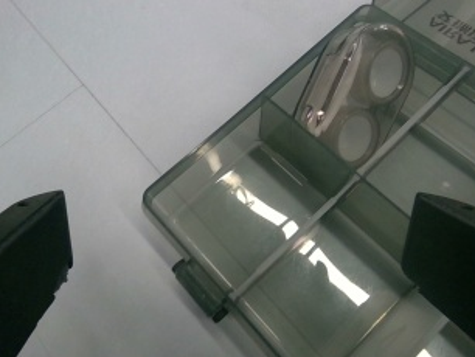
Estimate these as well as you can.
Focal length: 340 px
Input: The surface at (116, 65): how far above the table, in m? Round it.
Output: 0.00
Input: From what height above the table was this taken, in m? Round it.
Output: 0.16
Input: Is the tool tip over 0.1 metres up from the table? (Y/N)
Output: N.
